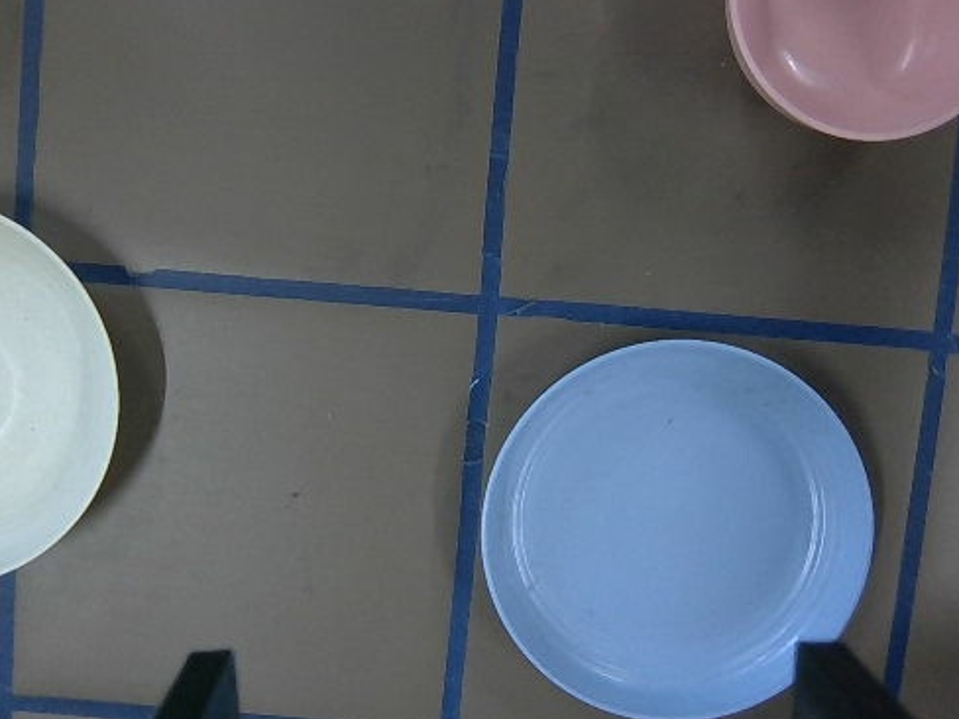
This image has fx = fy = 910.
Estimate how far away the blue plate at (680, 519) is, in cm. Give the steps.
Real span ~ 20.3 cm
Edges: (535, 665), (816, 393)
Apparent span = sqrt((816 - 535)**2 + (665 - 393)**2) = 391 px
Depth = focal length * real span / apparent span = 910 * 20.3 / 391 = 47.2 cm
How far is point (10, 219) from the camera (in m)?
0.476
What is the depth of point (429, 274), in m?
0.479
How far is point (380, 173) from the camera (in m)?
0.474
